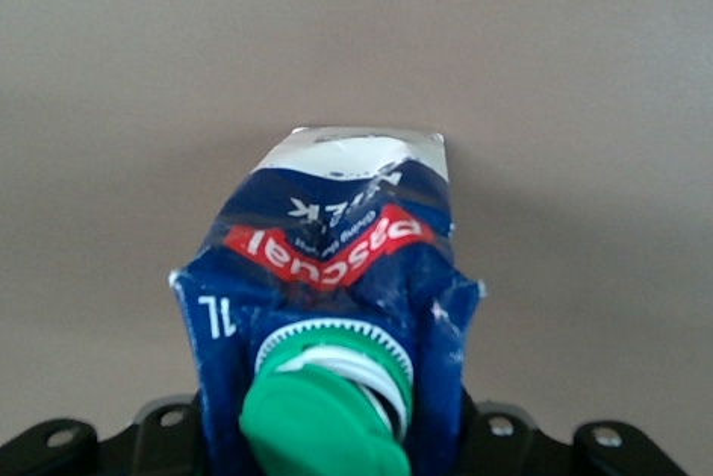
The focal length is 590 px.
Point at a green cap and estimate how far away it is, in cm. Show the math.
Location: (323, 434)
Endpoints: (241, 422), (407, 422)
Apparent size = 407 − 241 = 166 px
True size ≈ 2.7 cm
Depth = focal length × true size / apparent size = 590 × 2.7 / 166 = 9.6 cm
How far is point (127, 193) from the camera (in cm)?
29.1
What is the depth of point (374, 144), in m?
0.217
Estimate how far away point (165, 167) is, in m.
0.289
